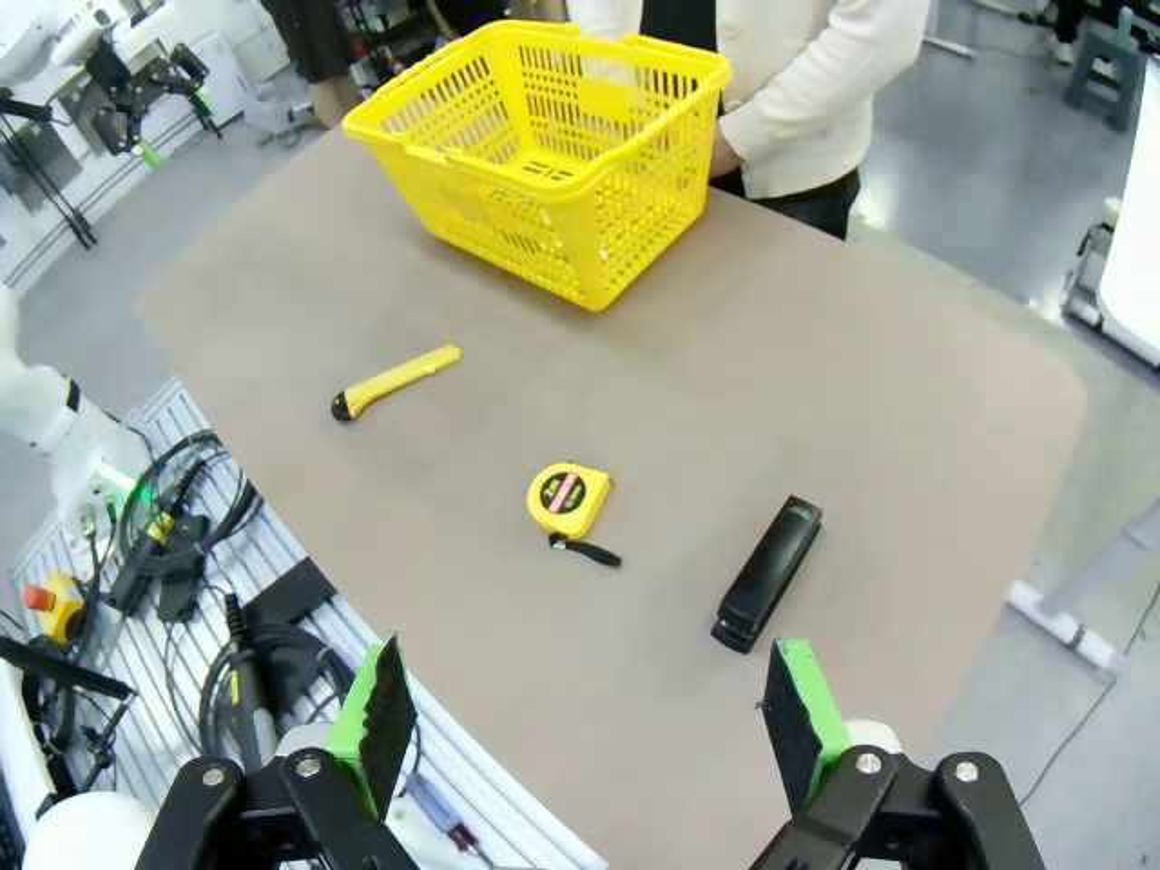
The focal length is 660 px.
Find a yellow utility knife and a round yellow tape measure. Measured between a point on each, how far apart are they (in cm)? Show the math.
Yellow utility knife: at (356, 397), depth ~ 64.1 cm
Round yellow tape measure: at (566, 493), depth ~ 53.0 cm
Gap in the image plane ~ 23.4 cm
Depth gap = 64.1 - 53.0 = 11.1 cm
Straight-line distance = sqrt(gap in the image plane**2 + depth gap**2) = sqrt(23.4**2 + 11.1**2) = 25.9 cm
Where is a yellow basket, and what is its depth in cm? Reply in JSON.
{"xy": [546, 145], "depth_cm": 79.0}
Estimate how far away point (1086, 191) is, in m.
1.822
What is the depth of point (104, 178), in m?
3.138
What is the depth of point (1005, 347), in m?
0.538
